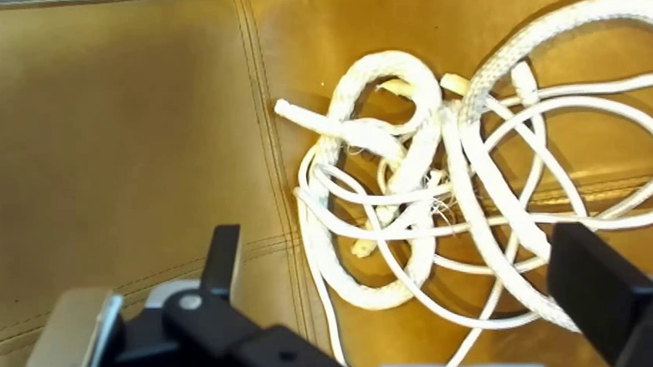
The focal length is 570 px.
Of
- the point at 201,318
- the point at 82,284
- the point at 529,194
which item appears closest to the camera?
the point at 201,318

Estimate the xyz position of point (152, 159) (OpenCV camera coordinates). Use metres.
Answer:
(-0.117, -0.016, 0.372)

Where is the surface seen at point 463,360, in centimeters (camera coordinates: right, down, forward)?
(10.3, 13.4, 43.3)

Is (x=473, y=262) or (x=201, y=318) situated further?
(x=473, y=262)

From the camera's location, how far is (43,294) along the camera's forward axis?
31.2 cm

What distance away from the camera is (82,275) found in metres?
0.331

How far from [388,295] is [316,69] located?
185 millimetres

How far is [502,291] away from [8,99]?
34.3cm

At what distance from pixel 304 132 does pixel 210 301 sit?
34.8cm

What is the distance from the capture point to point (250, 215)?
436 mm

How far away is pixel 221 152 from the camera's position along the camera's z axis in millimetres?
417

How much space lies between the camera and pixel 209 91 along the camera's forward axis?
1.341ft

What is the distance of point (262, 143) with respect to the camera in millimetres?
445

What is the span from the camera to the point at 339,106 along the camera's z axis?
43.2 cm

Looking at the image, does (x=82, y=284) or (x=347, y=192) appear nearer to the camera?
(x=82, y=284)

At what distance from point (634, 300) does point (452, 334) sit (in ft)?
1.063

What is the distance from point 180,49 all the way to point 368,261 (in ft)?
0.707

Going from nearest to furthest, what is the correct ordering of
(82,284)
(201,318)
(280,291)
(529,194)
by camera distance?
(201,318) < (82,284) < (529,194) < (280,291)

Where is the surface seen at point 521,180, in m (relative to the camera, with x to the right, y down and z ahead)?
(0.134, -0.002, 0.398)

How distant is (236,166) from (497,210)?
19.3cm

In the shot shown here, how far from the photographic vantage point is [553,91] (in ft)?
1.243

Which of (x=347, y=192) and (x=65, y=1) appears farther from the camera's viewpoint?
(x=347, y=192)

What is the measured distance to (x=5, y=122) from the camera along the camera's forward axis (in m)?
0.299
